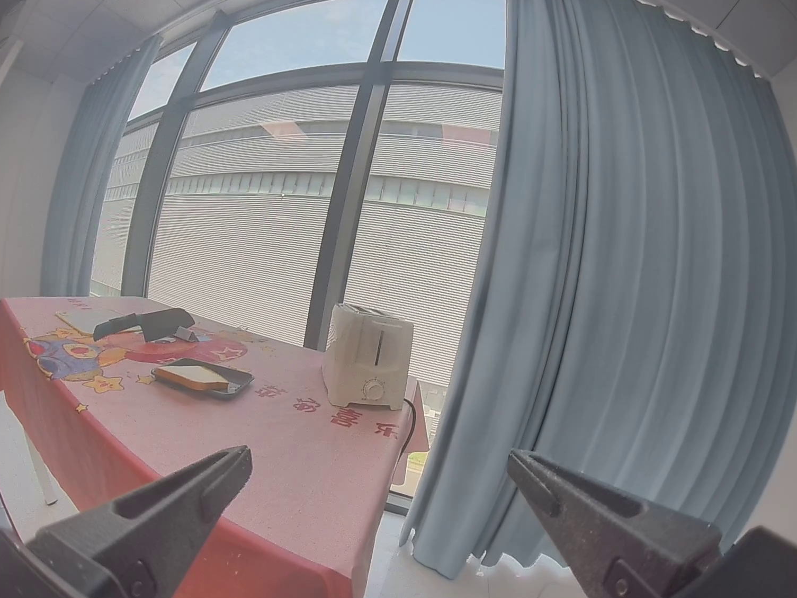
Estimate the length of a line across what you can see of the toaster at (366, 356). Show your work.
Actual size ≈ 16.1 cm
Endpoints: (360, 403), (374, 309)
Size in pixels = √((374 - 360)² + (403 - 309)²) = 95 px
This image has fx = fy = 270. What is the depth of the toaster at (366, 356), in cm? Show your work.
Distance from the camera = focal length · actual size / size in pixels = 270 · 16.1 / 95 = 45.8 cm
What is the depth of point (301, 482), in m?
0.241
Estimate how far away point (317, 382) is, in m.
0.534
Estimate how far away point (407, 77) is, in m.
1.000
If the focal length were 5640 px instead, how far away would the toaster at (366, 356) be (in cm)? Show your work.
Distance from the camera = focal length · actual size / size in pixels = 5640 · 16.1 / 95 = 955.8 cm
